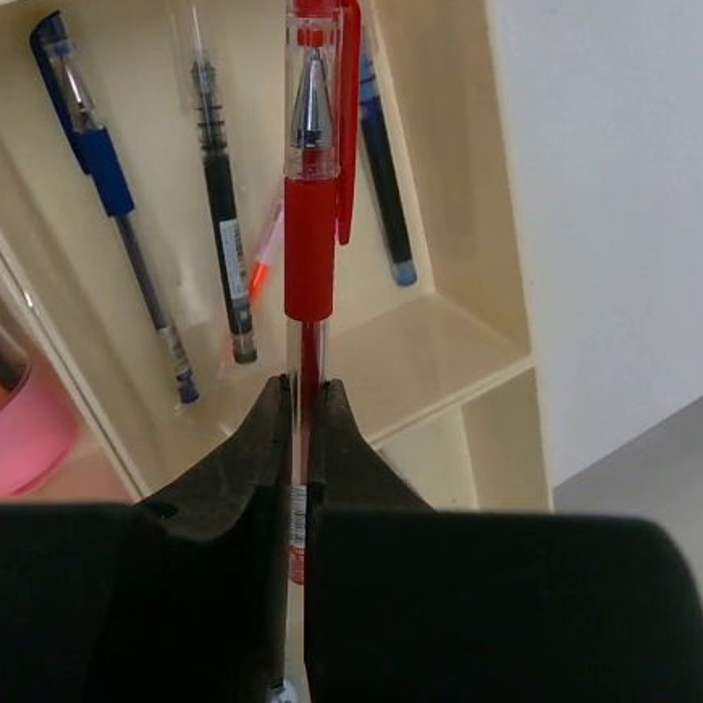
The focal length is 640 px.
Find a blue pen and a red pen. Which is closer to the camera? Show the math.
Blue pen: at (92, 146), depth ≈ 21.2 cm
Red pen: at (322, 41), depth ≈ 10.5 cm
Compare the depths: 10.5 < 21.2
Closer to the camera: red pen
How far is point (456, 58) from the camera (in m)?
0.204
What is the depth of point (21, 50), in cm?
19.7
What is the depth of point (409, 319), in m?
0.282
